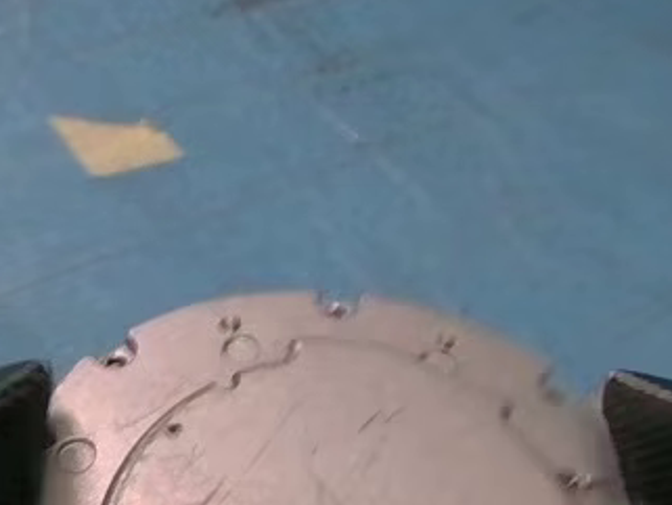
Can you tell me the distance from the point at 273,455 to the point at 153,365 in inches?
0.86

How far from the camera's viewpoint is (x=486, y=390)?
10.4 centimetres

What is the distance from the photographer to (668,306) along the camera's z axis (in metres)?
0.18

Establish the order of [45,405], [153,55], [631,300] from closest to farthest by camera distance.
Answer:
[45,405] → [631,300] → [153,55]

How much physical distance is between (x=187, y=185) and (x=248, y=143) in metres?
0.02

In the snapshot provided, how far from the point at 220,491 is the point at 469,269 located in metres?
0.11

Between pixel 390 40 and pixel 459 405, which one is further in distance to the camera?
pixel 390 40

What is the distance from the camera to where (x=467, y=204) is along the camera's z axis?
201 mm

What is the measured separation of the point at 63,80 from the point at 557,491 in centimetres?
17.2

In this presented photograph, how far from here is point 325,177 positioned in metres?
0.20

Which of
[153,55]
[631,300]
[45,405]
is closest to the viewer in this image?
[45,405]

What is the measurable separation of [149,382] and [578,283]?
116mm

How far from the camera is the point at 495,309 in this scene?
177 millimetres

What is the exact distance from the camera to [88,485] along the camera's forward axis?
0.285ft

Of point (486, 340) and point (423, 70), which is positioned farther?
point (423, 70)

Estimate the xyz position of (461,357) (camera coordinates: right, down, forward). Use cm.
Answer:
(1.6, 1.4, 10.8)

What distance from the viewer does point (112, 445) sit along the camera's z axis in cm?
9.1

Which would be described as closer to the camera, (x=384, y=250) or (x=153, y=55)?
(x=384, y=250)

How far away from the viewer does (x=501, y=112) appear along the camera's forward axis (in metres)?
0.23

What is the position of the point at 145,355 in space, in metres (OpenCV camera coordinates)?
(-0.024, 0.013, 0.102)

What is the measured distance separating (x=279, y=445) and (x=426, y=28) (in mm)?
185

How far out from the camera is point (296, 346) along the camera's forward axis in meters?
0.10

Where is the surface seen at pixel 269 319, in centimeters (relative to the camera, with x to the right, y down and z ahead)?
(-0.9, 0.9, 10.8)
